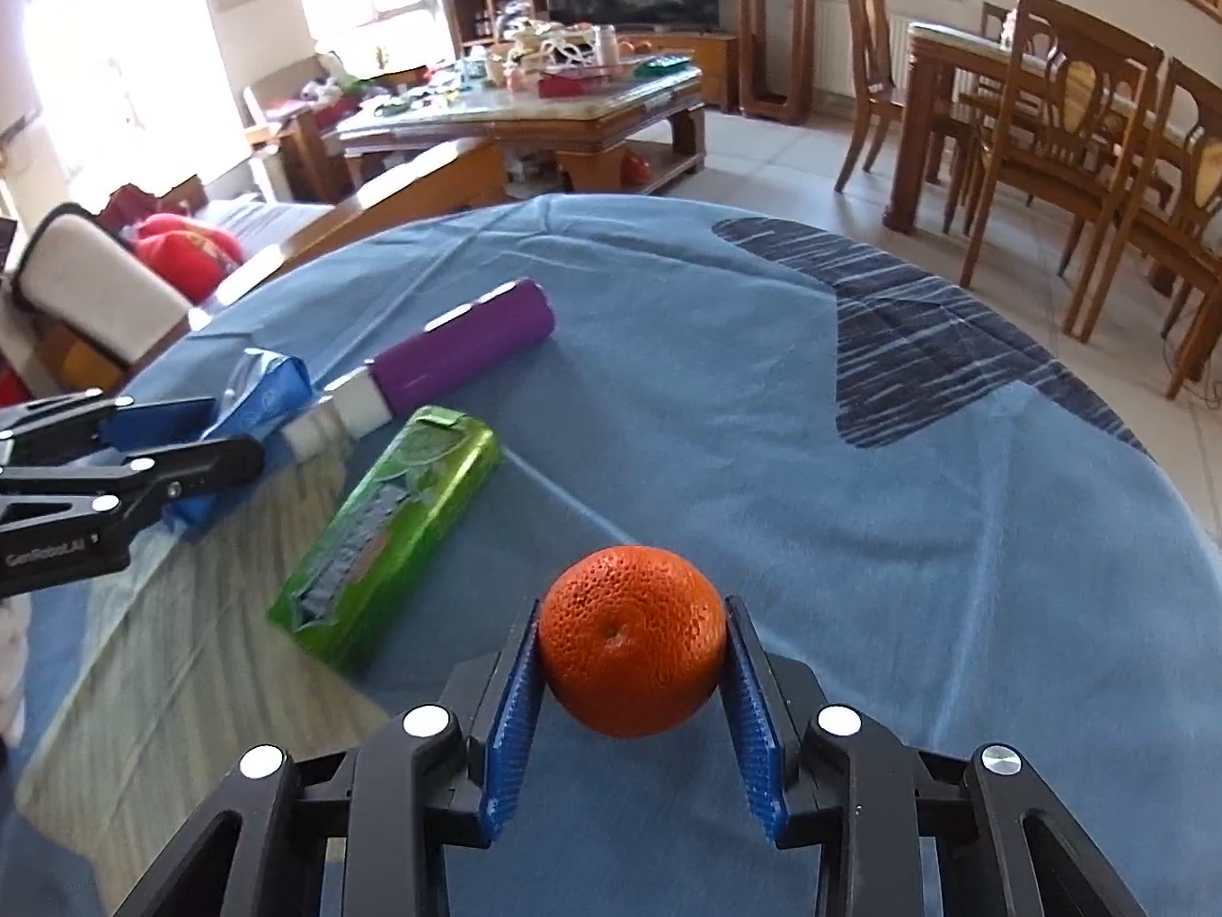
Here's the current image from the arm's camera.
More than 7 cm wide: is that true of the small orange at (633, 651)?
No.

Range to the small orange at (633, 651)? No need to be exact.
9 cm.

